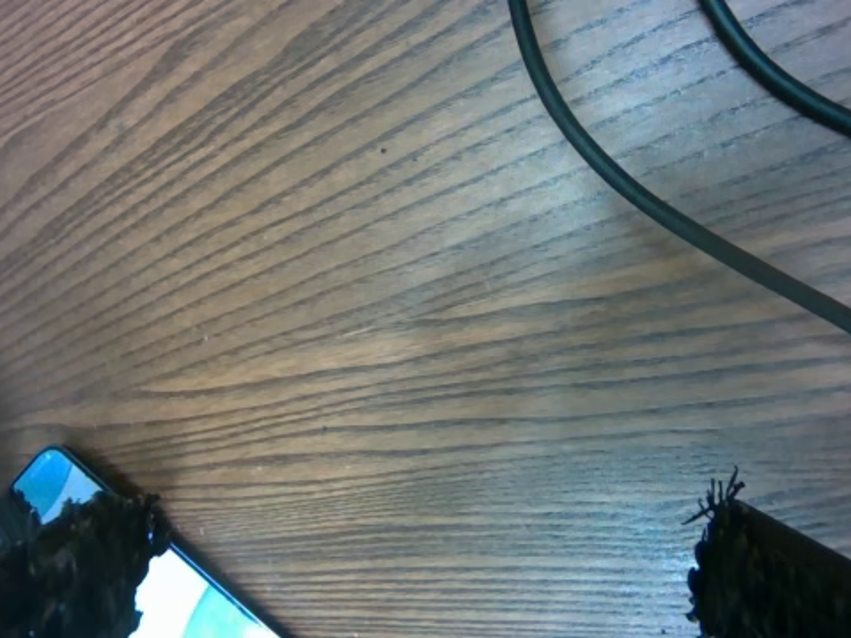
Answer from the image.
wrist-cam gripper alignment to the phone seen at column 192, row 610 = Left by 10.4 cm / down by 14.9 cm
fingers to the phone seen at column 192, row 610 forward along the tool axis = 10.1 cm
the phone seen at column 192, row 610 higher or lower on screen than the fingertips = Lower
